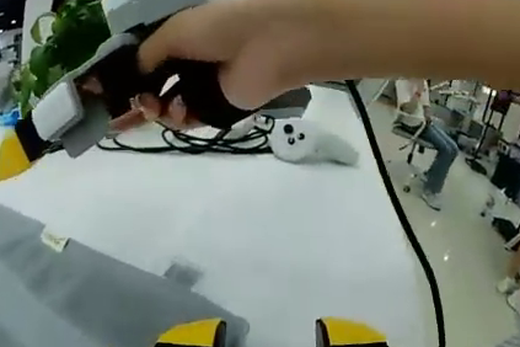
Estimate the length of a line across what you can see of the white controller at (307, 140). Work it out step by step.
Real size ≈ 12.0 cm
Edges: (269, 139), (348, 143)
Apparent size = √((348 - 269)² + (143 - 139)²) = 79 px
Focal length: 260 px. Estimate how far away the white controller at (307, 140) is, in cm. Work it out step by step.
Depth = focal length × real size / apparent size = 260 × 12.0 / 79 = 39.5 cm
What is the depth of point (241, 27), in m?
0.09
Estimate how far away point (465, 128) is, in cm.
464.2
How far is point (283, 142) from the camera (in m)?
0.37
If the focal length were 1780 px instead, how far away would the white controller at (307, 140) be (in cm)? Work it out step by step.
Depth = focal length × real size / apparent size = 1780 × 12.0 / 79 = 270.4 cm
